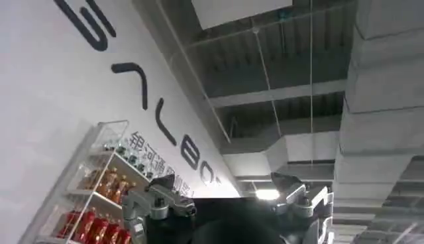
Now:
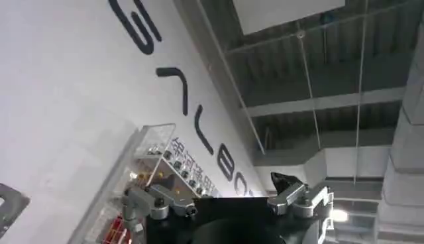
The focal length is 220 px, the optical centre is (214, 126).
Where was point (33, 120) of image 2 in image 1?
out of view
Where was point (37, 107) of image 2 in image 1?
out of view
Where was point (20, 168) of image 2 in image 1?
out of view
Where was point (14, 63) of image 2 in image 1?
out of view
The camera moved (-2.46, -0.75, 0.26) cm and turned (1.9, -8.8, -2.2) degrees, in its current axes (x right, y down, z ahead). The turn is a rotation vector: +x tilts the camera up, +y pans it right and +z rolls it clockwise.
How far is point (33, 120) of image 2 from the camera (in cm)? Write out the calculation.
Same point in image 1: out of view, so can't triangulate
Depth ≈ 107.8 cm
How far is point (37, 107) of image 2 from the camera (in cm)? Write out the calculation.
Same point in image 1: out of view, so can't triangulate
Depth ≈ 109.6 cm
